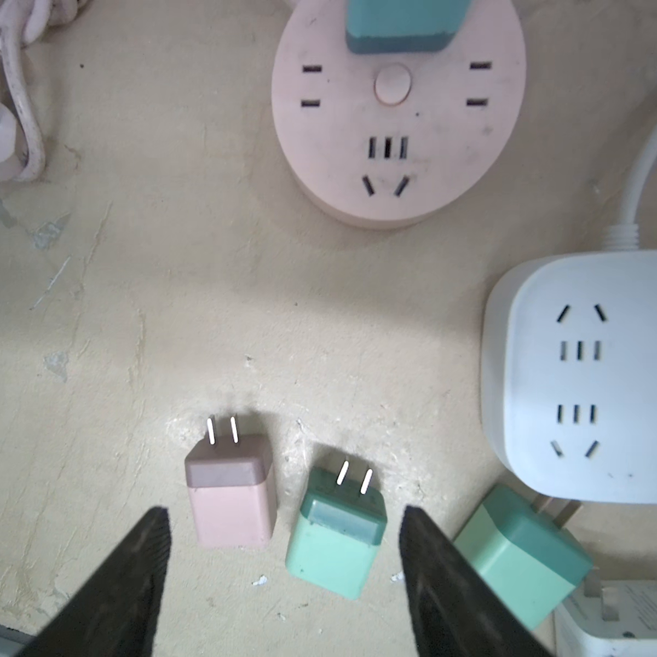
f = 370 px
Q1. Tell me if the green plug near 334,534 would slide into a 0.02 meters opening without touching the sides. Return a boolean.
A1. False

Q2. So how far away from us is the pink plug near 229,494 in this picture? Use a full sentence.
A2. From where the picture was taken, the pink plug near 229,494 is about 0.184 meters away.

Q3. Estimate depth: the square white strip near 630,375. Use a full sentence.
A3. Relative to the camera, the square white strip near 630,375 sits at a depth of 0.148 meters.

Q4. From the white plug near 637,620, how far is the green plug near 334,534? Use a full sentence.
A4. As the crow flies, the white plug near 637,620 to the green plug near 334,534 is 0.138 meters.

Q5. Who's farther from the camera here, the green plug near 334,534 or the round pink strip near 392,188? Use a full sentence.
A5. Looking at the green plug near 334,534 and the round pink strip near 392,188, the one further back is the green plug.

